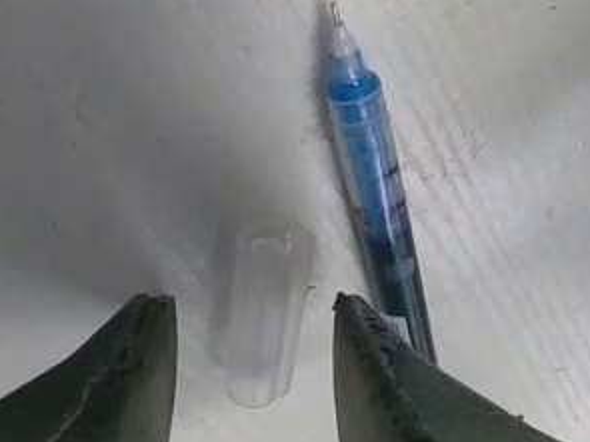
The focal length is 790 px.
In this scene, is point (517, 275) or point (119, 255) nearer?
point (119, 255)

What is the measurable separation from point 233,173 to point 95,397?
0.192 feet

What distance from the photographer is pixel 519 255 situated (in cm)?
17.0

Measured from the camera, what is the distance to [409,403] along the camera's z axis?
9.2cm

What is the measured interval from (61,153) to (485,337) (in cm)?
10.6

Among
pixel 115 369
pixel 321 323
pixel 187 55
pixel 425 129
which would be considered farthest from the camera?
pixel 321 323

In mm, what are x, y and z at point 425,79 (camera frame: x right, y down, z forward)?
(23, -25, 139)

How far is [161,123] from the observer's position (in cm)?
13.1

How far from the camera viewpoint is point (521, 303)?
180 millimetres

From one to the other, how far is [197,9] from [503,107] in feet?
0.198

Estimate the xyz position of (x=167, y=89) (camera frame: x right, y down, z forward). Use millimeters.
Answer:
(-21, -22, 127)

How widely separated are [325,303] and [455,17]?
6.4 cm

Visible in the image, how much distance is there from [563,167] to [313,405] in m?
0.077

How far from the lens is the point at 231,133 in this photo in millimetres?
135

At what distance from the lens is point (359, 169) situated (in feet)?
0.452

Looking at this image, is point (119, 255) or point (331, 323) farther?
point (331, 323)

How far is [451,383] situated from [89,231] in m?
0.072

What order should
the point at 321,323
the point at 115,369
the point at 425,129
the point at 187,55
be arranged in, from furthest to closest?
1. the point at 321,323
2. the point at 425,129
3. the point at 187,55
4. the point at 115,369

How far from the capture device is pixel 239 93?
131 millimetres

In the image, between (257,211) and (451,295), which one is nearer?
(257,211)

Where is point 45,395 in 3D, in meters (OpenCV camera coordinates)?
(-0.030, 0.021, 0.092)

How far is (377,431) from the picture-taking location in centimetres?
9.4

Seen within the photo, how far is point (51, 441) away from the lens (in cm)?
7.7
